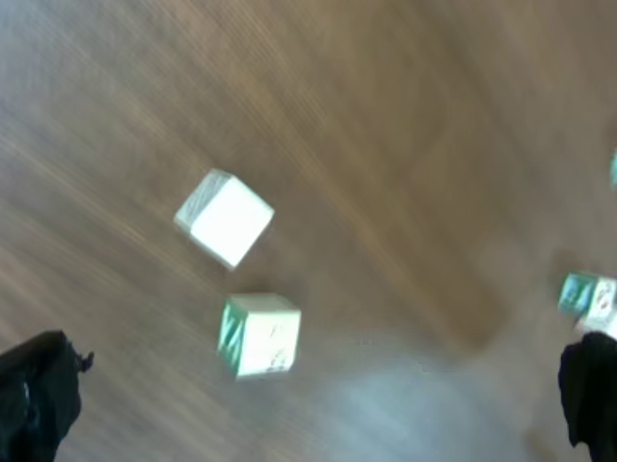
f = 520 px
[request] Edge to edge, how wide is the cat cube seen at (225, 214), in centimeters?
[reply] About 3.7 cm
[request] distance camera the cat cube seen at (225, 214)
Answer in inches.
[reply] About 9.3 in
